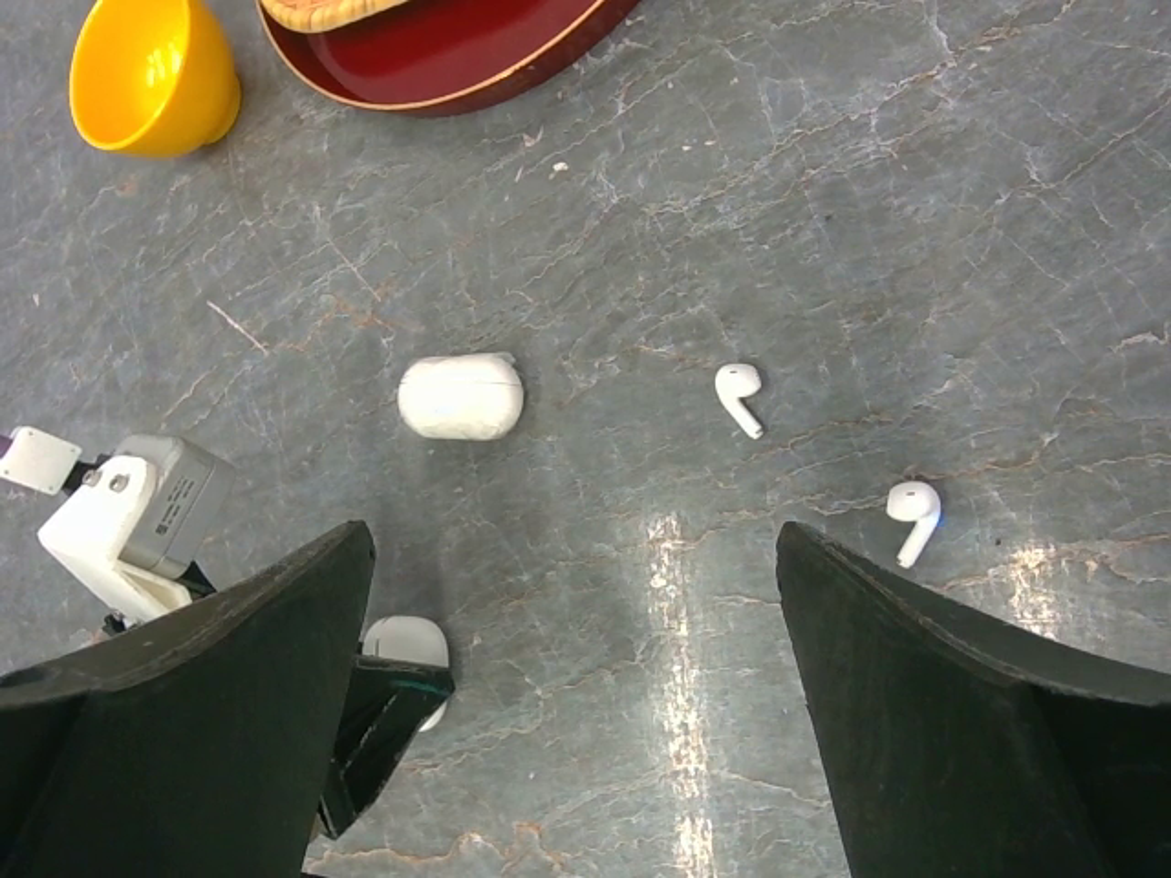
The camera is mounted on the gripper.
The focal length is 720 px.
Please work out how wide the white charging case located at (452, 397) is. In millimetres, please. 38 millimetres
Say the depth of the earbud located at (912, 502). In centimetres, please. About 25.8 centimetres from the camera.
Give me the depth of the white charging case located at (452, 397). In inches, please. The white charging case located at (452, 397) sits about 13.2 inches away.
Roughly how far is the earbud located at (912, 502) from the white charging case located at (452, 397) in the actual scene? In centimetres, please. Somewhere around 20.1 centimetres.
